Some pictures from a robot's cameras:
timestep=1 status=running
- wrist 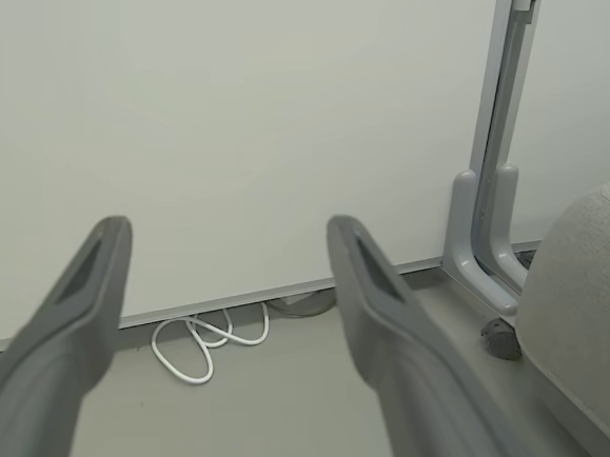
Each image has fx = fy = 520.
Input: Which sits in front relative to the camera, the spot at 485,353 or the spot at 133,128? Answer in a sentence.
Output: The nearer to the camera, of the spot at 485,353 and the spot at 133,128, is the spot at 133,128.
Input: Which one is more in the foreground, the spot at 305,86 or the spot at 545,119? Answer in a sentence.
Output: Comparing how far the spot at 305,86 and the spot at 545,119 are from the camera, the nearer is the spot at 305,86.
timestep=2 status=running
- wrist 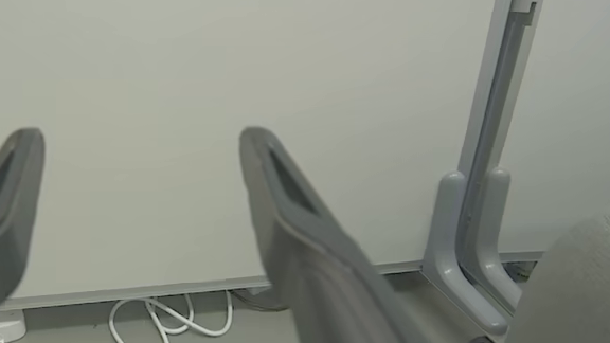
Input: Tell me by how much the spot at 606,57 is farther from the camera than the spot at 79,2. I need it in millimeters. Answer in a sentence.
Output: The depth of the spot at 606,57 exceeds that of the spot at 79,2 by 336 mm.
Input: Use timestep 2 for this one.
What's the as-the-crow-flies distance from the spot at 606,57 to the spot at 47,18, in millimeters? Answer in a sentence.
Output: The distance from the spot at 606,57 to the spot at 47,18 is 816 mm.
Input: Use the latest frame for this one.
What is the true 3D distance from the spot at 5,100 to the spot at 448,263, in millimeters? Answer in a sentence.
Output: The distance of the spot at 5,100 from the spot at 448,263 is about 734 mm.
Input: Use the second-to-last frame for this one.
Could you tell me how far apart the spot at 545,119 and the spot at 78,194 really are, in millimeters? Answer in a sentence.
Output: The spot at 545,119 and the spot at 78,194 sit about 740 mm from each other.
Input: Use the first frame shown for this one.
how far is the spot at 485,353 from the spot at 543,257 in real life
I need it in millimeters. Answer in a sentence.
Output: Measured point to point, the spot at 543,257 and the spot at 485,353 are 256 mm apart.
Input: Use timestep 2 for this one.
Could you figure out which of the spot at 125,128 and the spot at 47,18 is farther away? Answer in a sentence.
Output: As for the spot at 125,128 and the spot at 47,18, the farther away is the spot at 125,128.
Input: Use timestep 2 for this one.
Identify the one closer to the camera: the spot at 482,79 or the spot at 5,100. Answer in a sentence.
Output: In the comparison between the spot at 482,79 and the spot at 5,100, the closer to the camera is the spot at 5,100.
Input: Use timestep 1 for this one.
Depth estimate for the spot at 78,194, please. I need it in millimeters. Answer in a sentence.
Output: The spot at 78,194 lies at roughly 659 mm from the camera.
